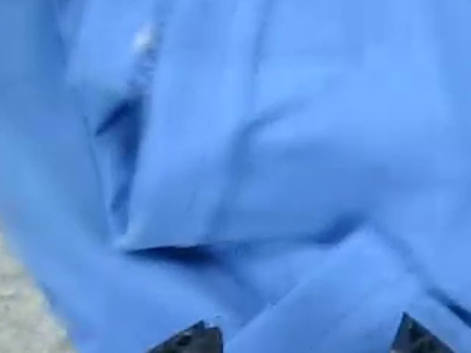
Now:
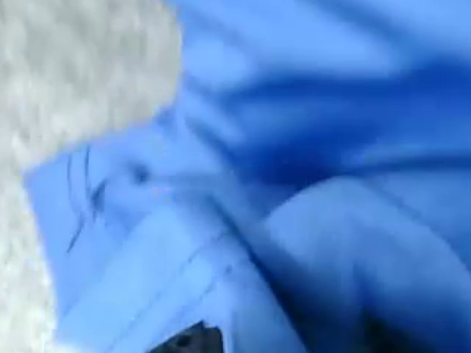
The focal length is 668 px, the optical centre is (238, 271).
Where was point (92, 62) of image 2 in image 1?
out of view
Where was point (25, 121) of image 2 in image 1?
out of view
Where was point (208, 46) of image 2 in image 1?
out of view
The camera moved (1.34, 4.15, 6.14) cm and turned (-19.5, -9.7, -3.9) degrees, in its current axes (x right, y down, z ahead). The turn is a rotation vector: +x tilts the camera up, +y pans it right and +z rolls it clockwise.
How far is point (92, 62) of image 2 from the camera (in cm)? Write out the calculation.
Match in image 1: out of view, so can't triangulate
Depth ~ 14.9 cm
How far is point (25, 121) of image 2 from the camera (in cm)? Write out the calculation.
Match in image 1: out of view, so can't triangulate
Depth ~ 16.3 cm
